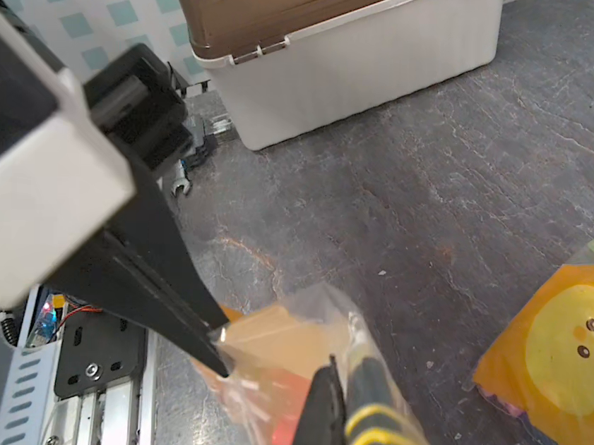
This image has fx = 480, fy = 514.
How far back from the lens is pixel column 284, row 11? Answer in m.

0.416 meters

Pixel column 167, row 34 is how far from pixel column 60, row 104? Answer in m.

0.605 meters

Depth to pixel column 129, row 362, please. Answer in m.

0.428 meters

Is the gap between the camera and pixel column 592, row 43 smaller than 0.24 meters?

no

Depth to pixel column 167, row 34, please. Answer in m.

0.637 meters

How far does pixel column 162, row 266 lie from the point of view of this shot? Answer in m.

0.172 meters

